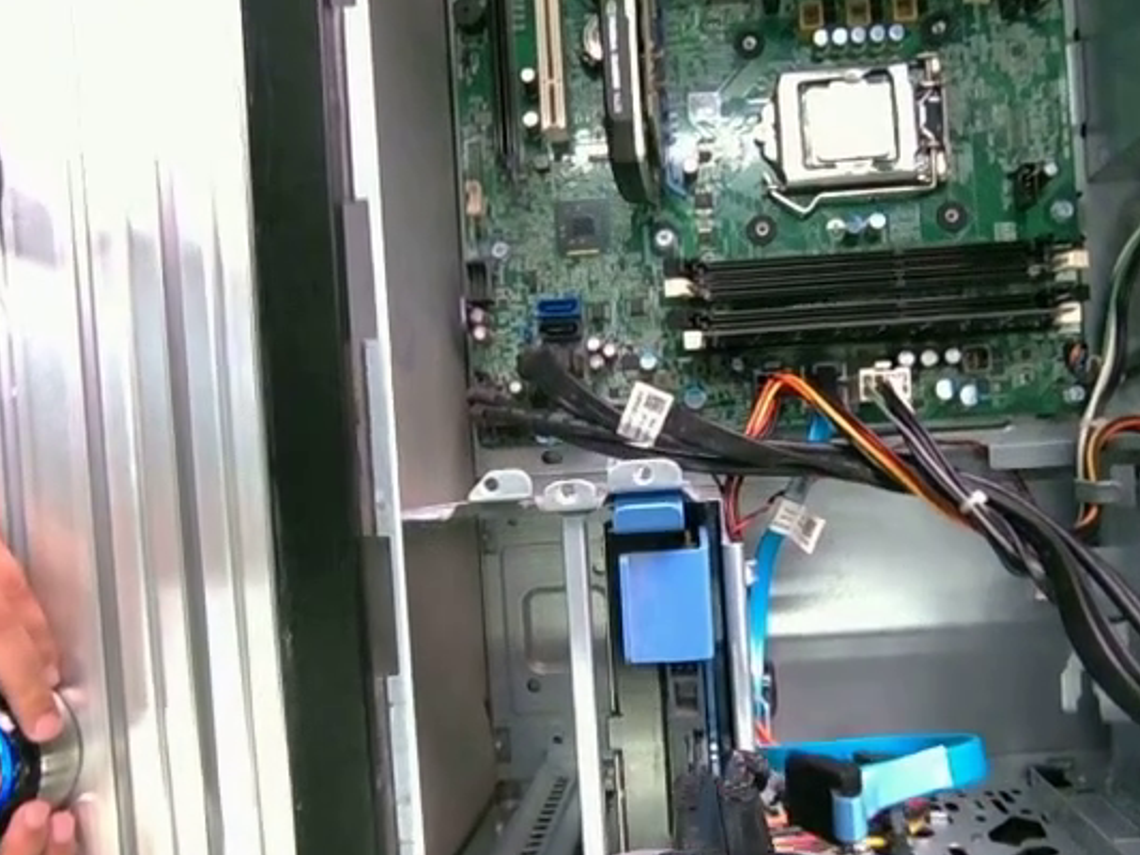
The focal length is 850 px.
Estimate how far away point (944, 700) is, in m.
0.35
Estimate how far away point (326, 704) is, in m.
0.19
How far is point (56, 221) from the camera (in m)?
0.37
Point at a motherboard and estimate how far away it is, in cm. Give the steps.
Pixel: (747, 167)
Opposite edges: (463, 190), (1076, 190)
Size in pixels = 1076 − 463 = 613 px
Physical size ≈ 24.4 cm
Distance from the camera = focal length × physical size ÷ size in pixels = 850 × 24.4 ÷ 613 = 33.8 cm
